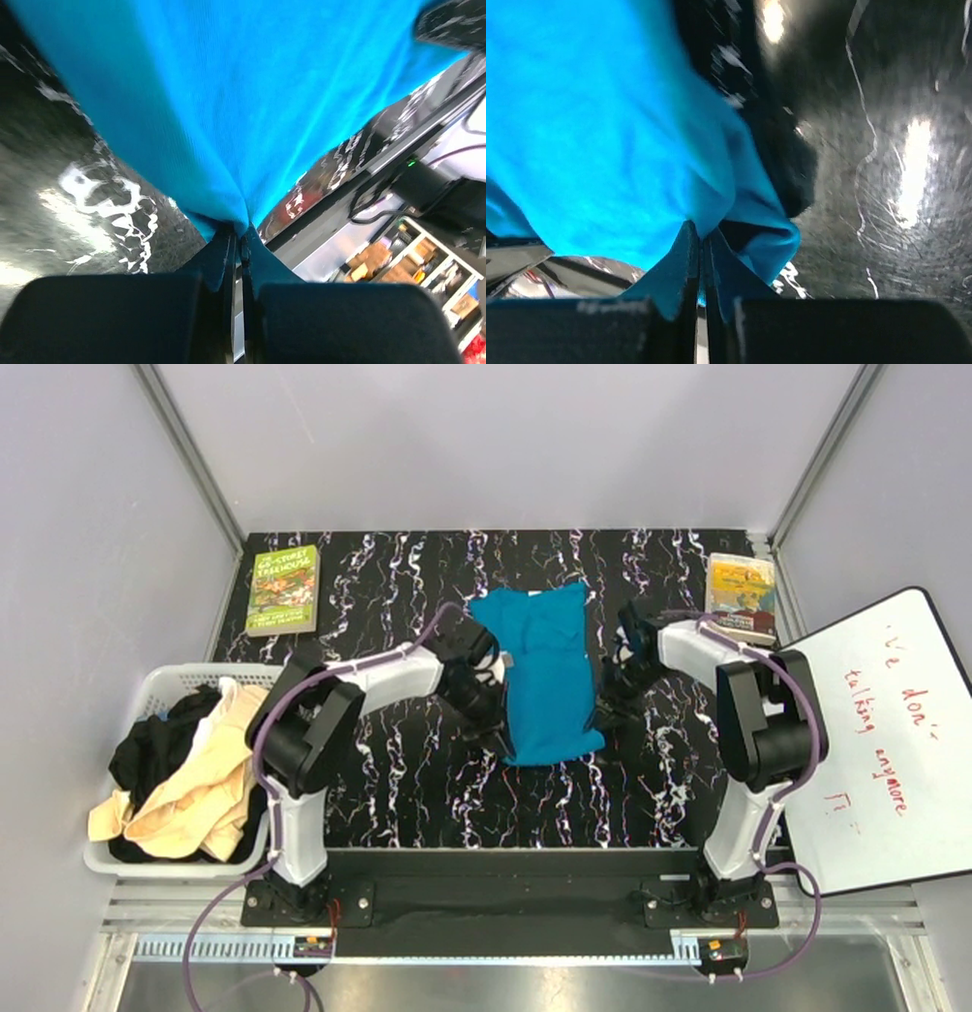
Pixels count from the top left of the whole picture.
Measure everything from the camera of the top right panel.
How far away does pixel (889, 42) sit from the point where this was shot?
Roughly 0.088 m.

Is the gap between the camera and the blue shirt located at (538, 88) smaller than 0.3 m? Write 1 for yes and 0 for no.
1

